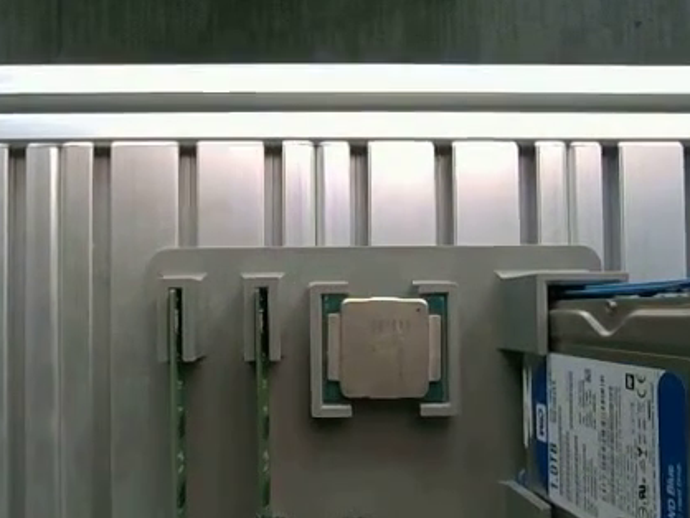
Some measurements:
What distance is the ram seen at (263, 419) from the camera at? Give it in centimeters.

27.1 cm

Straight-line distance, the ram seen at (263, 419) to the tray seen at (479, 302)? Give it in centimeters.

11.1 cm

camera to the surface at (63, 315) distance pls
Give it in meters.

0.287 m

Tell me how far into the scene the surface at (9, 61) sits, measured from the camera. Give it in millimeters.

1109 mm

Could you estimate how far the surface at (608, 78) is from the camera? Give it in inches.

12.9 in

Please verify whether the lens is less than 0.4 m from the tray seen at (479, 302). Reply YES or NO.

YES

